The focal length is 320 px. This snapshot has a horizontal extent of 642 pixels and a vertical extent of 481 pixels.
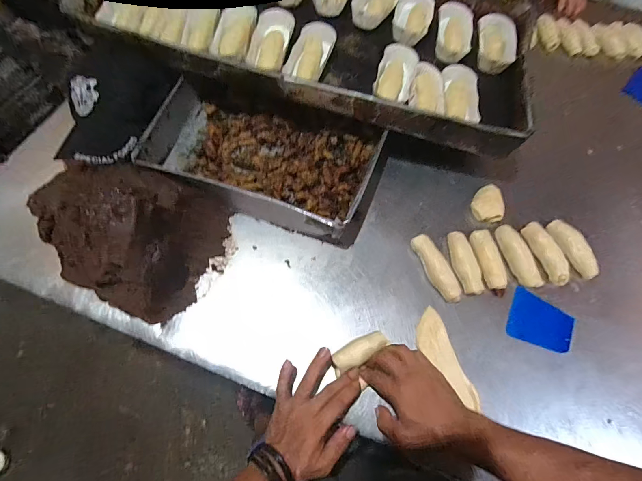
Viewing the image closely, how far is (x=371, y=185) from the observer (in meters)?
0.57

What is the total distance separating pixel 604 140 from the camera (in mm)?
628

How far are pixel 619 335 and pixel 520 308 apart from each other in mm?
150

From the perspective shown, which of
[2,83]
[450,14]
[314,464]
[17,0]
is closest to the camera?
[314,464]

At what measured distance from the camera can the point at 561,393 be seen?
1.471 ft

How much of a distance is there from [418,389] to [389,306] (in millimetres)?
134

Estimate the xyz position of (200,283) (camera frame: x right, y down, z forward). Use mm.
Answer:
(-183, 65, 489)

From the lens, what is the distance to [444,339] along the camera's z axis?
0.46m

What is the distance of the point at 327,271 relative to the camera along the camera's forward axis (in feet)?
1.67

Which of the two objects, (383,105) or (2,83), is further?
(2,83)

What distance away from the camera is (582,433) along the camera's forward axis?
427 millimetres

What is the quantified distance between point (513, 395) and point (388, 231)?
0.29 meters

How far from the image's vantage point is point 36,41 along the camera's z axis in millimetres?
1900

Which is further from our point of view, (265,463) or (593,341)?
(593,341)

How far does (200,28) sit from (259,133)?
0.22 m

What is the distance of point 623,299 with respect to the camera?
19.93 inches

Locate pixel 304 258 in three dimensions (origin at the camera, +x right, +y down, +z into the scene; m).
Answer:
(-0.026, 0.028, 0.515)

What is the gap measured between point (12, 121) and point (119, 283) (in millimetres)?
1531

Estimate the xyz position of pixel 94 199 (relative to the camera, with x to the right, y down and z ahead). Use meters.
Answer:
(-0.283, -0.051, 0.402)

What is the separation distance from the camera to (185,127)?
0.61 m

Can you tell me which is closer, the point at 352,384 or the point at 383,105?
the point at 352,384

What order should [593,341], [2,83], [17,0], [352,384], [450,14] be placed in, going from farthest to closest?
[17,0]
[2,83]
[450,14]
[593,341]
[352,384]

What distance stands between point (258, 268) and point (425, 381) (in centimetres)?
28.4
